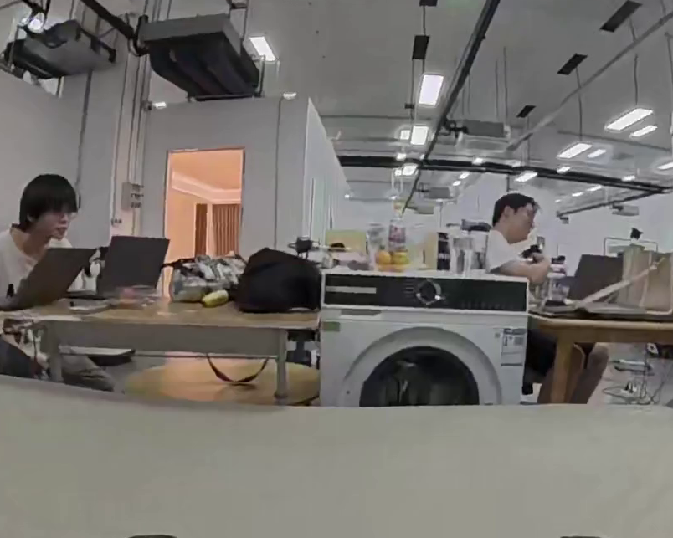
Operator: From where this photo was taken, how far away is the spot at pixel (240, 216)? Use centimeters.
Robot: approx. 635.8 cm
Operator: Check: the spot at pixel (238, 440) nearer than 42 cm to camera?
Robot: no
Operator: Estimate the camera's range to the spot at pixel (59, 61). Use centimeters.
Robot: approx. 506.0 cm
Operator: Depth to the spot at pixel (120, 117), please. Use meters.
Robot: approx. 5.790 m
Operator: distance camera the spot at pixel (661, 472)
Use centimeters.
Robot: approx. 57.6 cm
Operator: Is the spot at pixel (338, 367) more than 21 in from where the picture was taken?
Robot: yes
